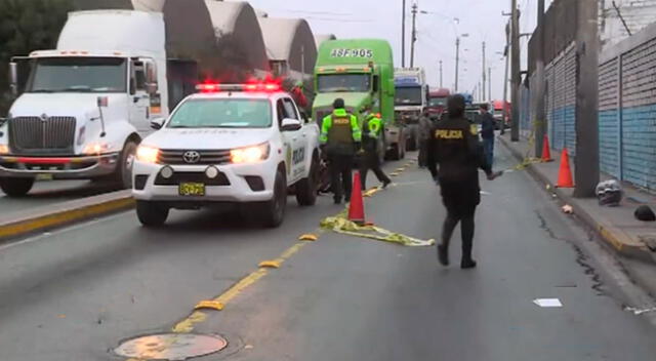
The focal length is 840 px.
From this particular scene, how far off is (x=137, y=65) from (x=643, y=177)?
10207 mm

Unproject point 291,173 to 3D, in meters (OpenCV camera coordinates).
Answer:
(-0.55, -0.10, 12.76)

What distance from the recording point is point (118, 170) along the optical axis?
1630 centimetres

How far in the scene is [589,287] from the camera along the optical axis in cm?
796

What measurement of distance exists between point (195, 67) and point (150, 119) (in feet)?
20.4

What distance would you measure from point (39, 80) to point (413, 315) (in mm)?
12245

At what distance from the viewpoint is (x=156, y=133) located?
11.6 metres

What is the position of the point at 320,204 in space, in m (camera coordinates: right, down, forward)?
(-0.13, 0.42, 14.67)

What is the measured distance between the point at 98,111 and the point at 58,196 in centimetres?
197

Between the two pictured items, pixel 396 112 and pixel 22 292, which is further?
pixel 396 112

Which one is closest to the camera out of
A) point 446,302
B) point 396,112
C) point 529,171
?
point 446,302

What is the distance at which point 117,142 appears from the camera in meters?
16.2

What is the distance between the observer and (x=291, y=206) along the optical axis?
1446cm

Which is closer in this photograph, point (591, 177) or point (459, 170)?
point (459, 170)

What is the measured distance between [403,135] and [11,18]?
23.1m

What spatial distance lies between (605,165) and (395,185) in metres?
5.33

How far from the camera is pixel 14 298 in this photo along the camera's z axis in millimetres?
7480

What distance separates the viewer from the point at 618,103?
59.2 ft

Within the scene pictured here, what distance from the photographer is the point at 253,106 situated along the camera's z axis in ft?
40.7

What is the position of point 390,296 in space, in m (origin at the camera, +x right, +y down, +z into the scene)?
(0.56, 1.05, 7.54)

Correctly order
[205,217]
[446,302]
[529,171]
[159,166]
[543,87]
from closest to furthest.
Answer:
[446,302]
[159,166]
[205,217]
[529,171]
[543,87]

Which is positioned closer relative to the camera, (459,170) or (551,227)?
(459,170)

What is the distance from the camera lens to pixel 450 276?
27.7ft
